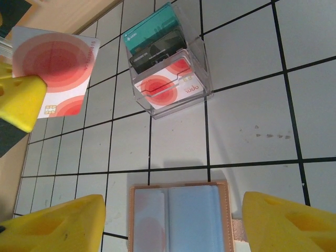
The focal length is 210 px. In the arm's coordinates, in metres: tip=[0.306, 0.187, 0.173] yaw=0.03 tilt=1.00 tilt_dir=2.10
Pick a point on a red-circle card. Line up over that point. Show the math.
Red-circle card: at (52, 71)
Spot straight below the gripper: (265, 204)
Error right in the picture ≈ -0.085 m
Error up in the picture ≈ 0.095 m
Picture right, in the arm's axes = (cos(yaw), sin(yaw)) = (cos(0.03), sin(0.03)) = (1.000, 0.030)
Picture up, in the arm's axes = (-sin(yaw), cos(yaw)) = (-0.030, 1.000)
Move = error right · picture right + error up · picture up = -0.085 · (1.000, 0.030) + 0.095 · (-0.030, 1.000) = (-0.088, 0.092) m
Target = tip + move = (0.306, 0.187) + (-0.088, 0.092) = (0.218, 0.279) m
Distance to move = √((-0.088)² + 0.092²) = 0.127 m
Lined up already (within 0.02 m)? 0.127 ≥ 0.02, so no
